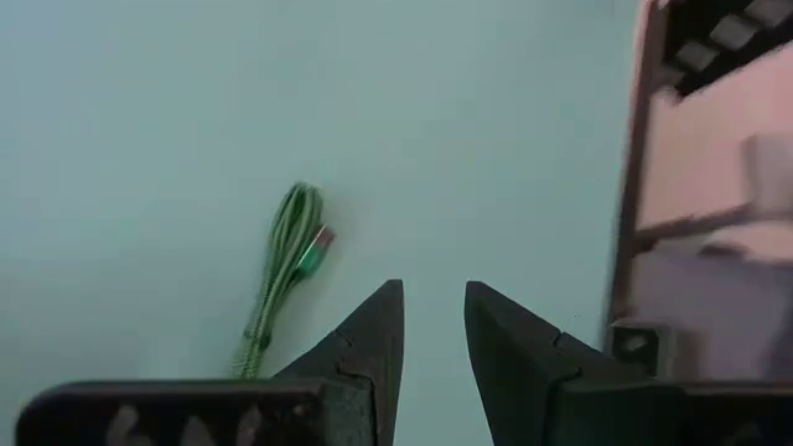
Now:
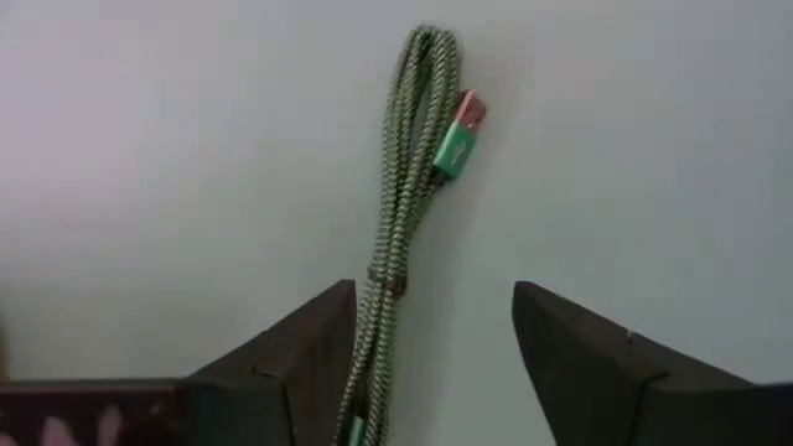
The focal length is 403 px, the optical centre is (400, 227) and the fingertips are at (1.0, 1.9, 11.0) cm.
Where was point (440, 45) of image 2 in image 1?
[309, 197]
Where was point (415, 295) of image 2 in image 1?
[274, 350]
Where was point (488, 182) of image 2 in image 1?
[330, 282]
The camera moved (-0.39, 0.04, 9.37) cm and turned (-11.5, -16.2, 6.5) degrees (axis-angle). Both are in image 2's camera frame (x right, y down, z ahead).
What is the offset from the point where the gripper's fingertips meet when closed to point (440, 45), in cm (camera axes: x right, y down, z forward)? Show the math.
Same point in image 1: (309, 197)
Lens distortion: small
Without the rotation = (309, 197) rotated by (11.5, 16.2, -6.5) degrees = (416, 119)
Parallax in y = 119 - 45 = 74 px
Pixels from centre = 119 - 227 = -108 px
Depth = (focal length · move down - pixels from centre · move ahead) / parallax = (403 · 0.04 - (-108) · 9.37) / 74 = (16.12 - (-1011.96)) / 74 = 1028.08 / 74 = 13.9 cm
Right of the camera = (x - centre x) · depth / focal length = (440 - 400) · 13.9 / 403 = 1.4 cm
Down from the camera = (y - centre y) · depth / focal length = (45 - 227) · 13.9 / 403 = -6.3 cm
Offset = (right, down, depth) - fingertips = (1.4, -6.3, 13.9) - (1.0, 1.9, 11.0) = (0.4, -8.2, 2.9) cm
Between the fingers? no
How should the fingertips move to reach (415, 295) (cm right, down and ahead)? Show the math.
Same point in image 1: (274, 350)
Lens distortion: small
Without the rotation = (274, 350) rotated by (11.5, 16.2, -6.5) degrees = (403, 268)
Parallax in y = 268 - 295 = -27 px
Pixels from centre = 268 - 227 = 41 px
Depth = (focal length · move down - pixels from centre · move ahead) / parallax = (403 · 0.04 - 41 · 9.37) / (-27) = (16.12 - 384.17) / (-27) = -368.05 / (-27) = 13.6 cm
Right of the camera = (x - centre x) · depth / focal length = (415 - 400) · 13.6 / 403 = 0.5 cm
Down from the camera = (y - centre y) · depth / focal length = (295 - 227) · 13.6 / 403 = 2.3 cm
Offset = (right, down, depth) - fingertips = (0.5, 2.3, 13.6) - (1.0, 1.9, 11.0) = (-0.5, 0.4, 2.6) cm
Between the fingers? no
